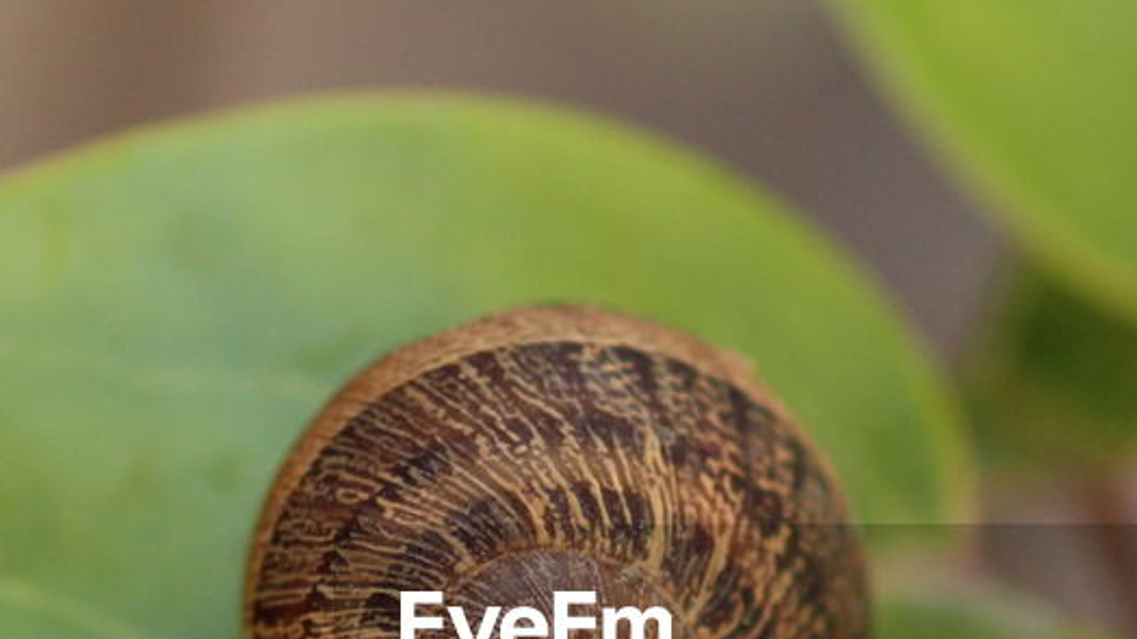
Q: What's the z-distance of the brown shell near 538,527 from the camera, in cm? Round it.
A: 15
